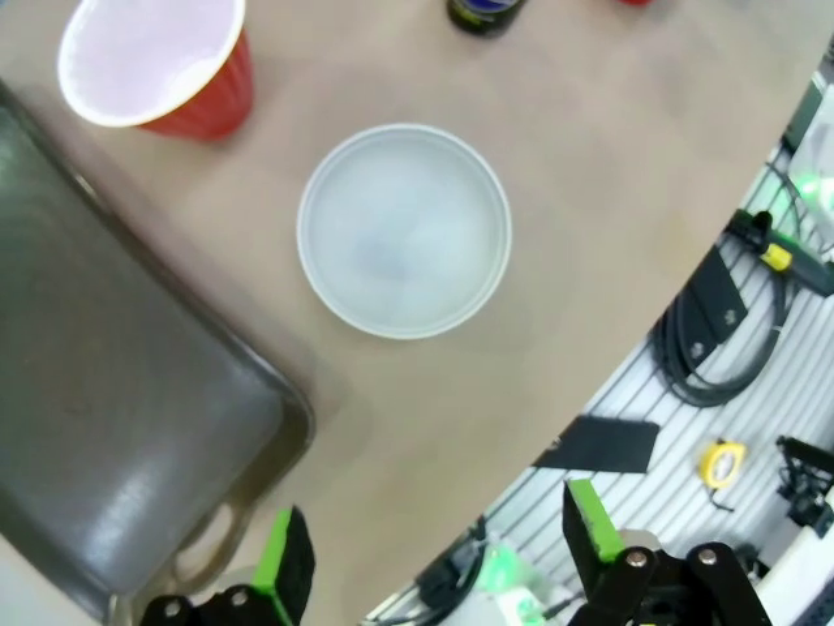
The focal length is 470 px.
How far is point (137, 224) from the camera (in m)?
0.266
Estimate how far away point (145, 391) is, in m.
0.276
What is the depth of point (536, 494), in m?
0.469
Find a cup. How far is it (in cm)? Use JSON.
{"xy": [160, 65], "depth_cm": 24.7}
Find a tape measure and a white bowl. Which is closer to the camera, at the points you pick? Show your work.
Tape measure: at (719, 468), depth ≈ 48.8 cm
White bowl: at (407, 228), depth ≈ 28.7 cm
Comparison: 28.7 < 48.8
Closer: white bowl
